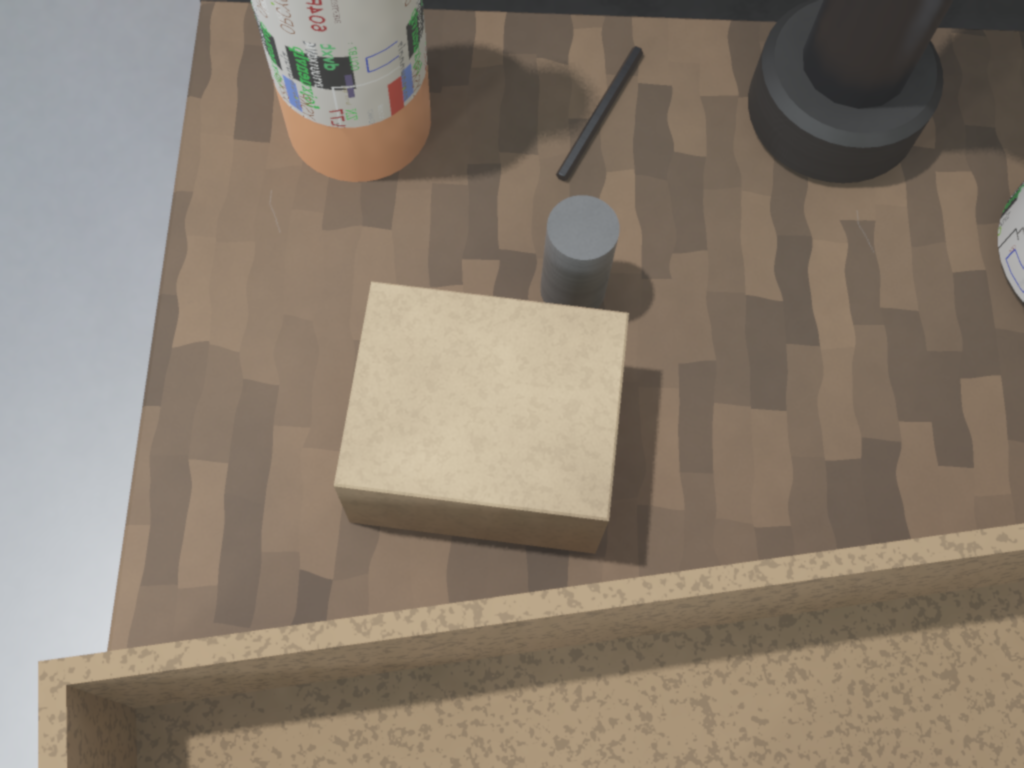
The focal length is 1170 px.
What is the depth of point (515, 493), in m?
0.383
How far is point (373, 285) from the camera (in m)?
0.408
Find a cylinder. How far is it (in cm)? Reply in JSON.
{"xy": [579, 252], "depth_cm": 41.4}
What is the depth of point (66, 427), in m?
1.337
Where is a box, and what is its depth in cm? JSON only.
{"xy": [483, 417], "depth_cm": 39.2}
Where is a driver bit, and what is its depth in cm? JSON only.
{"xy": [599, 114], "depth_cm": 48.9}
